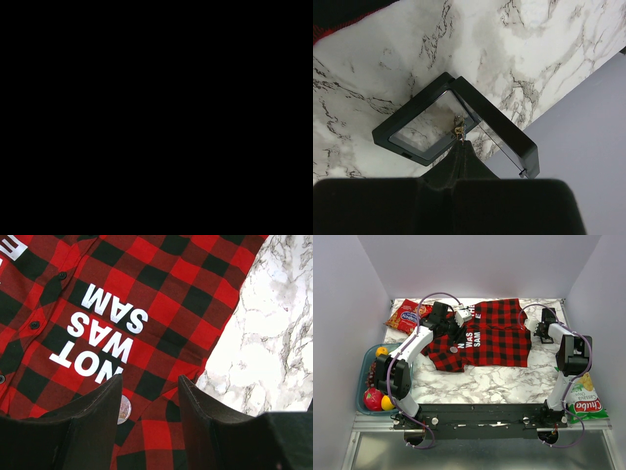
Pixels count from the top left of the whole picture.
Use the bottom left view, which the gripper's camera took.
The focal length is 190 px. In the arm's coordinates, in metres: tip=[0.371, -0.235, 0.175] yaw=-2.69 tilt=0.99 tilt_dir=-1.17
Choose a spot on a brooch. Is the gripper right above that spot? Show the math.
Brooch: pixel (124, 408)
Going straight down, the gripper lands at: (145, 377)
Gap right in the picture ~ -0.030 m
Gap up in the picture ~ -0.046 m
Picture right, in the arm's axes = (cos(yaw), sin(yaw)) = (cos(-2.69), sin(-2.69)) = (-0.900, -0.436)
Picture up, in the arm's axes = (-sin(yaw), cos(yaw)) = (0.436, -0.900)
Move = gap right * picture right + gap up * picture up = -0.030 * (-0.900, -0.436) + (-0.046) * (0.436, -0.900) = (0.007, 0.054) m
New position = tip + move = (0.371, -0.235) + (0.007, 0.054) = (0.378, -0.181) m
Length of the move = sqrt(0.007**2 + 0.054**2) = 0.054 m
Lined up (within 0.02 m)? 0.054 >= 0.02, so no
